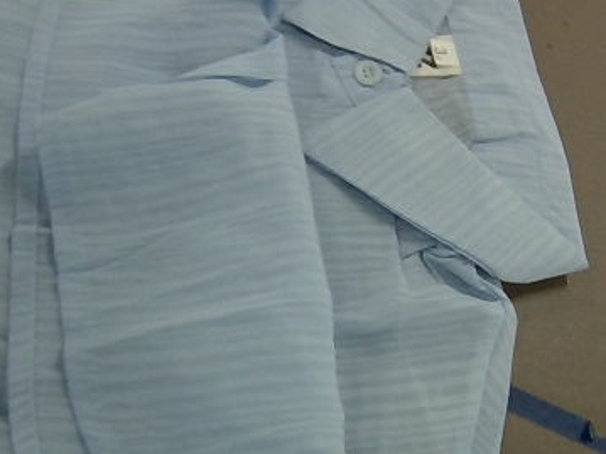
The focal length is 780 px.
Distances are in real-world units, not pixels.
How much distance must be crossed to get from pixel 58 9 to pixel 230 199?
0.116 m

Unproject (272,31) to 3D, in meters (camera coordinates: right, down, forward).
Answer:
(-0.013, -0.085, 0.347)

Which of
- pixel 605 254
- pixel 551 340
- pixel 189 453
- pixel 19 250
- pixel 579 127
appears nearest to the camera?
pixel 189 453

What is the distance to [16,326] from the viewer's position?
0.815 feet

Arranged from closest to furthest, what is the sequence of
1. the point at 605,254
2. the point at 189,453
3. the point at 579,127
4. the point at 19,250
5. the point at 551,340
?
the point at 189,453 → the point at 19,250 → the point at 551,340 → the point at 605,254 → the point at 579,127

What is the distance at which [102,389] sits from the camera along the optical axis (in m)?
0.243

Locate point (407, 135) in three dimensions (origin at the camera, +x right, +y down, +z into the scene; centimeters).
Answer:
(4.4, -3.8, 32.9)

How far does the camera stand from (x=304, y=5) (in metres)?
0.360

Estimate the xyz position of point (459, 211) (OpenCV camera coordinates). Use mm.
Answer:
(63, -6, 313)

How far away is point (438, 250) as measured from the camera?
0.300m

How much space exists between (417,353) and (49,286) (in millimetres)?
127

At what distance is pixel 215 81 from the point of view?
0.317 metres

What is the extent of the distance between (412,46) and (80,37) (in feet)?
0.476

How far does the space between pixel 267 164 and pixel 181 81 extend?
5.0 centimetres

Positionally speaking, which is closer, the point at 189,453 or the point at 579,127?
the point at 189,453

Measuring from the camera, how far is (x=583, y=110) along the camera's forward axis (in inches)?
14.33

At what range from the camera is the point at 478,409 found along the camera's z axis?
266 millimetres

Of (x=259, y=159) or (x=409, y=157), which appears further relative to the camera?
(x=409, y=157)

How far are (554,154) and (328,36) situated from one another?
0.112 metres

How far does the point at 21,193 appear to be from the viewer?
0.275 meters

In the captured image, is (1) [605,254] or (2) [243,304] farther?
(1) [605,254]

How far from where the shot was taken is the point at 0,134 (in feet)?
0.940

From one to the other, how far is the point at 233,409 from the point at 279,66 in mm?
151
